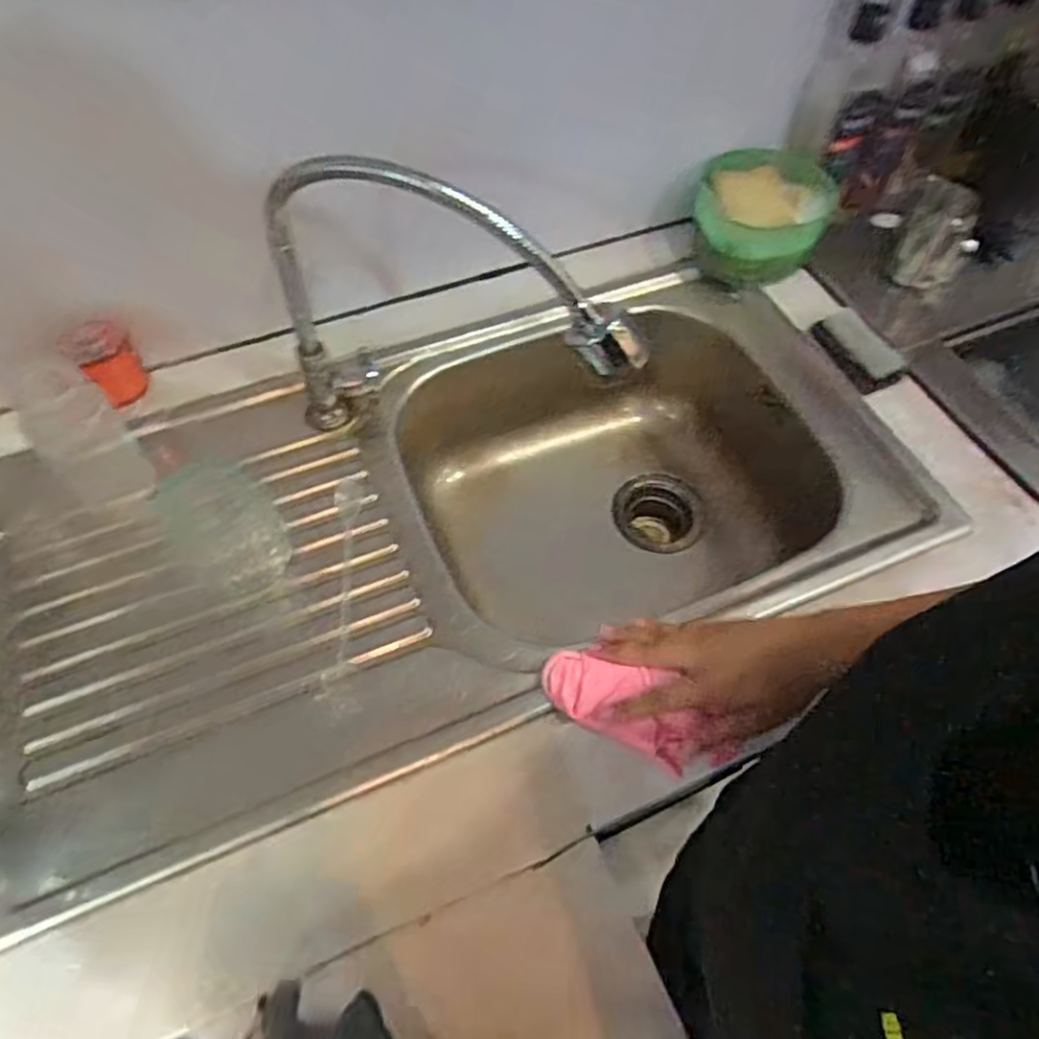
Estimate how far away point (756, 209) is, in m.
0.795
